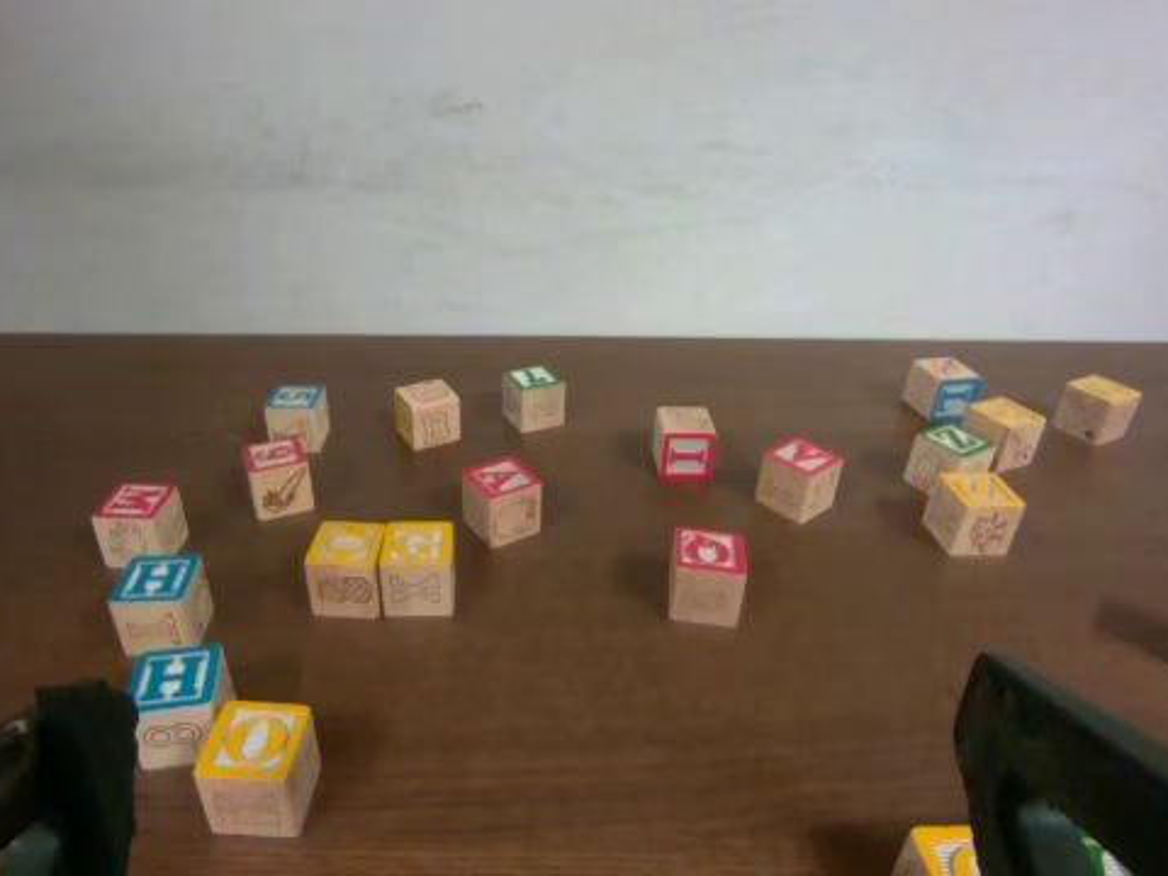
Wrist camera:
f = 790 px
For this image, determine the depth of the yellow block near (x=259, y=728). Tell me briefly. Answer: Along the camera's viewing axis, the yellow block near (x=259, y=728) is 258mm out.
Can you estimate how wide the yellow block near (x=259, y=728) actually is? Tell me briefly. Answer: Side to side, the width of the yellow block near (x=259, y=728) is about 29mm.
